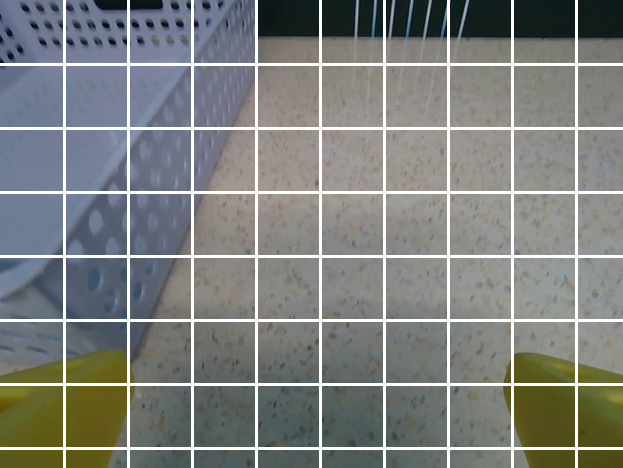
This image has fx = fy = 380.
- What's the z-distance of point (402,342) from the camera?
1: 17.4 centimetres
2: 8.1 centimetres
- 1: 17.4 centimetres
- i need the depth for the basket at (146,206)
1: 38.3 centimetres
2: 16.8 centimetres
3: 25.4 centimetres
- 2: 16.8 centimetres
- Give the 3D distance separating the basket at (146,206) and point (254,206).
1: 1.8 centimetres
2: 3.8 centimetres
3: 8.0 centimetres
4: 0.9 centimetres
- 3: 8.0 centimetres
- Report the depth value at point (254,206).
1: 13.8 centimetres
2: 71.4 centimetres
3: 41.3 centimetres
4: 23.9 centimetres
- 4: 23.9 centimetres
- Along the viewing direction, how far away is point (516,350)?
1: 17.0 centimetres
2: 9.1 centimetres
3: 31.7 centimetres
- 1: 17.0 centimetres
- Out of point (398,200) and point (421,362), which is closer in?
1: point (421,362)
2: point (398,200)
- 1: point (421,362)
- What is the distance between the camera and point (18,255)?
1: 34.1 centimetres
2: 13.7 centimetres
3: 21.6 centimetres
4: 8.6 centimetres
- 3: 21.6 centimetres
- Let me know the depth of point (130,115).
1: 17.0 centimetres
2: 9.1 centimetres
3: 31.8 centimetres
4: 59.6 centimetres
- 3: 31.8 centimetres
